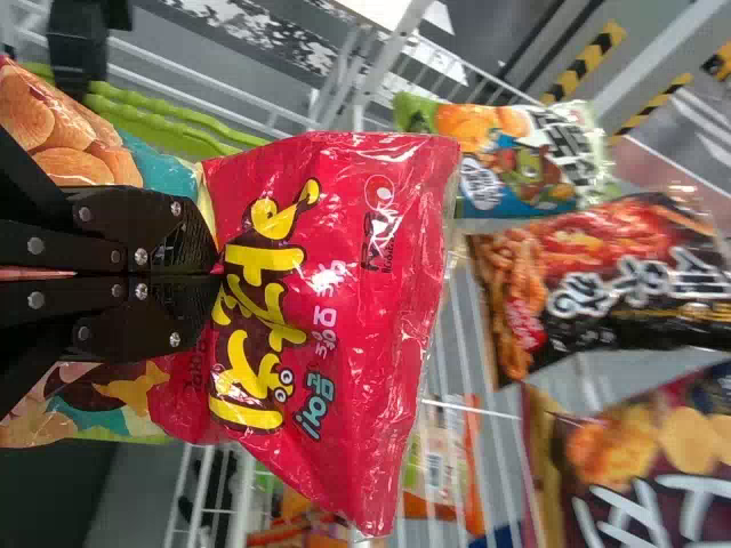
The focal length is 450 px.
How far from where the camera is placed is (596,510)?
11.45 inches

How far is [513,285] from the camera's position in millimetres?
404

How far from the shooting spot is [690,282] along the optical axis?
344 millimetres

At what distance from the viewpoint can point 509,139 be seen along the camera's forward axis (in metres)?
0.454

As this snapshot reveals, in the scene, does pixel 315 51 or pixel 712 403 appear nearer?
pixel 712 403

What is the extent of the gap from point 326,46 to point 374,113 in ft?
1.514

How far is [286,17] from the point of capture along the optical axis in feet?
7.554

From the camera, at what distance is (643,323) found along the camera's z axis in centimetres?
34.9

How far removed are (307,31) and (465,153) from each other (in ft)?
7.393

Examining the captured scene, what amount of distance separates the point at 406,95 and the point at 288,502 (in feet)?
1.550

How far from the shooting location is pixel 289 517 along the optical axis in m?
0.486

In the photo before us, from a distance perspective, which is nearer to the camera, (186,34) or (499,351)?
(499,351)

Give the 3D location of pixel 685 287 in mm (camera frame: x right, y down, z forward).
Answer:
(243, 12, 343)

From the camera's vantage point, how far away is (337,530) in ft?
1.350

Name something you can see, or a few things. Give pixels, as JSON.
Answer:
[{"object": "red bag", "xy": [343, 296]}]

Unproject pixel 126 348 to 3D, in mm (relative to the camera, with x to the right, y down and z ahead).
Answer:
(-66, 21, 122)

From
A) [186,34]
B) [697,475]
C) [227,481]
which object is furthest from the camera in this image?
[186,34]

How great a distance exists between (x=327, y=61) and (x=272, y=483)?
2.229 m
